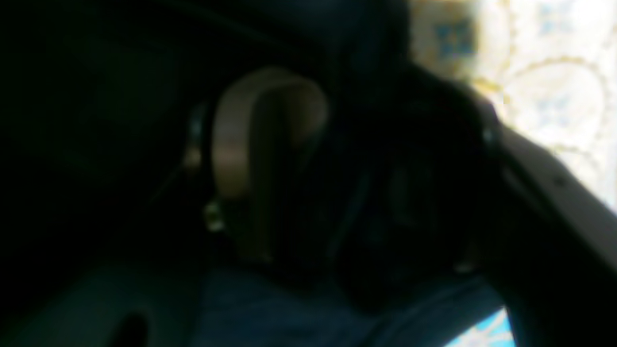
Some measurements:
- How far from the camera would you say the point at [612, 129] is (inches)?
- 4.9 in, roughly.
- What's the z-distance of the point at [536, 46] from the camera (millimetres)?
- Approximately 113 mm.
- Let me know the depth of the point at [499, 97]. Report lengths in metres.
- Somewhere near 0.121 m.
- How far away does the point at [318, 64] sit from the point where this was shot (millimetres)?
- It's roughly 107 mm from the lens.
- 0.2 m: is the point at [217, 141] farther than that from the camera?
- No
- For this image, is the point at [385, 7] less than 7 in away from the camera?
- Yes
